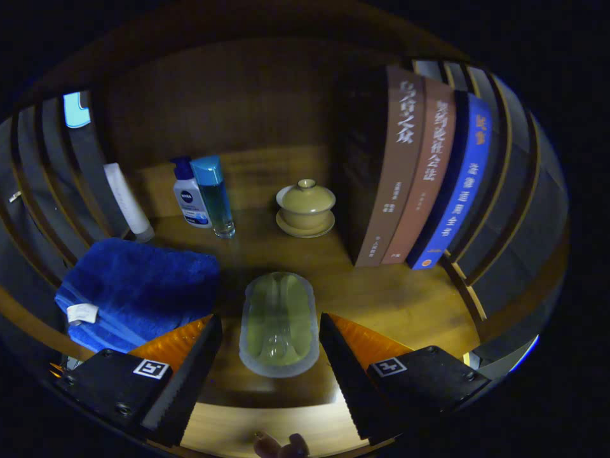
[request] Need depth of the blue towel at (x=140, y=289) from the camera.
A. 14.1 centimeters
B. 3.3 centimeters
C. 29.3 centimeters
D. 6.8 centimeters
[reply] A
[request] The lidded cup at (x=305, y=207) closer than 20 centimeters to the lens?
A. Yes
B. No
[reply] B
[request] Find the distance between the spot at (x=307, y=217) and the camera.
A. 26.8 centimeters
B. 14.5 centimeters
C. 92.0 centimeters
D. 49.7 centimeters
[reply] A
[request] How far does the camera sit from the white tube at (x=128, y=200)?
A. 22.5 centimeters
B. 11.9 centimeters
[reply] A
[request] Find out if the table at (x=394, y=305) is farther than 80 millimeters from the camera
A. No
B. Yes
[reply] B
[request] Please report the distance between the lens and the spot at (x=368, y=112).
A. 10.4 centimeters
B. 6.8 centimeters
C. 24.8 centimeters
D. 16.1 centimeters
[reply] D
